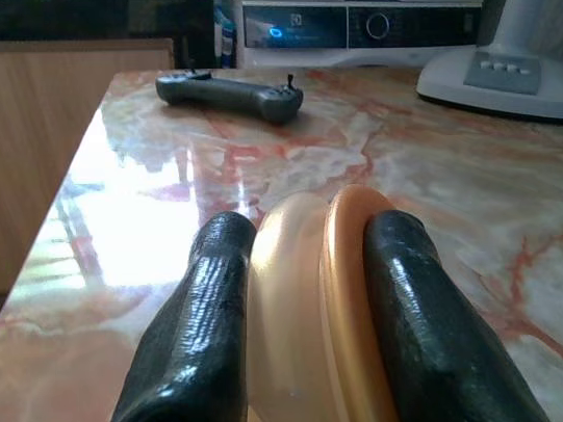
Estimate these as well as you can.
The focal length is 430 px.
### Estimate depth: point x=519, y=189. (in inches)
16.4

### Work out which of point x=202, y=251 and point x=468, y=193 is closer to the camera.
point x=202, y=251

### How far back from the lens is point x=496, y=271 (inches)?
12.2

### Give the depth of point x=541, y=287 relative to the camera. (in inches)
11.7

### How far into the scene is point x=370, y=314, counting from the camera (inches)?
2.9

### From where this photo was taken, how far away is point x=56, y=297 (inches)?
10.5

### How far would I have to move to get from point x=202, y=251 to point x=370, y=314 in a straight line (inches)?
1.4

